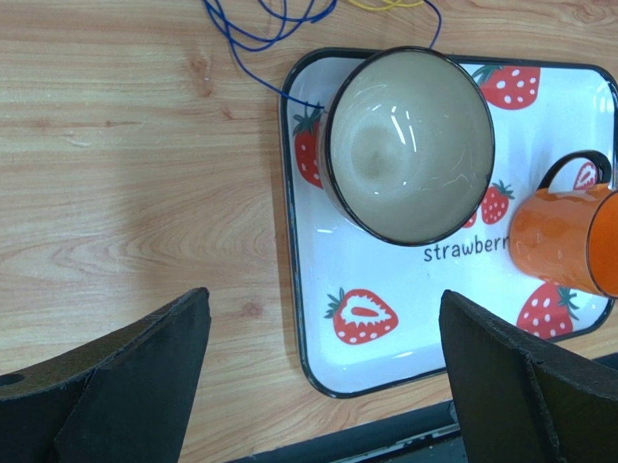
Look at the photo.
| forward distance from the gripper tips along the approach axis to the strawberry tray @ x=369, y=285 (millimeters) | 125 |
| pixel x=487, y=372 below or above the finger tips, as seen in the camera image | below |
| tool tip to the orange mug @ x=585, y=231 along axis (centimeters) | 14.3 |
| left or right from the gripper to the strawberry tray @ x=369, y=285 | right |
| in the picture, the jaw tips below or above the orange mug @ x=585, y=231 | below |
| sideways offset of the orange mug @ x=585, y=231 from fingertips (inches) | right by 7.8 |
